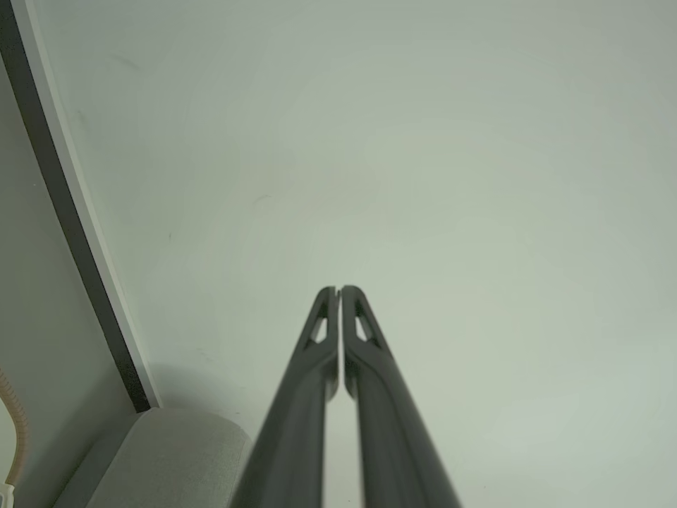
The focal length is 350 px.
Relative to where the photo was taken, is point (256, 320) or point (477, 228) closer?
point (477, 228)

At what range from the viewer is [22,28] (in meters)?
0.469

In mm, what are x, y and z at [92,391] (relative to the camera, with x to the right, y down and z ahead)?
(-512, 287, 679)

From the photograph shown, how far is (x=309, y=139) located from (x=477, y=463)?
0.951 m

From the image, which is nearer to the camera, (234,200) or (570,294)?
(234,200)

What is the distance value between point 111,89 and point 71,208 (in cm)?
22.7

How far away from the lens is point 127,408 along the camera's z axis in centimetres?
79.3

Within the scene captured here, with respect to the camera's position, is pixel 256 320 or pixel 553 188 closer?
pixel 553 188

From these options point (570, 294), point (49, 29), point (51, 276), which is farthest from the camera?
point (570, 294)

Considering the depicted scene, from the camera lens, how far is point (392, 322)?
0.712 meters

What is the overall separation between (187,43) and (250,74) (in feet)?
0.316

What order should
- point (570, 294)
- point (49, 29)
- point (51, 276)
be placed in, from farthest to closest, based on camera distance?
point (570, 294) > point (51, 276) > point (49, 29)

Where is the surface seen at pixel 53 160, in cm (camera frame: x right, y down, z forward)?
(-47.4, -15.7, 55.7)

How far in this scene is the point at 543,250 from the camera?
63.5 cm

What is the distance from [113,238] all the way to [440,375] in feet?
2.413

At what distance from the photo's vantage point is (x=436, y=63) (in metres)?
0.507

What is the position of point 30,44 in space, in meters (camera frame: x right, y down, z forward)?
(-0.446, -0.305, 0.478)

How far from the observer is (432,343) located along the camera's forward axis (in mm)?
736

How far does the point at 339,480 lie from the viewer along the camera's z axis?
930 millimetres

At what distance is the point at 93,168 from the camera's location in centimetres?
57.1

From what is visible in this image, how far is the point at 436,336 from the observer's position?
726 millimetres

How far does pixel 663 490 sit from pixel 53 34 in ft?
6.018

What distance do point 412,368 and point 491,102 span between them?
0.547 meters
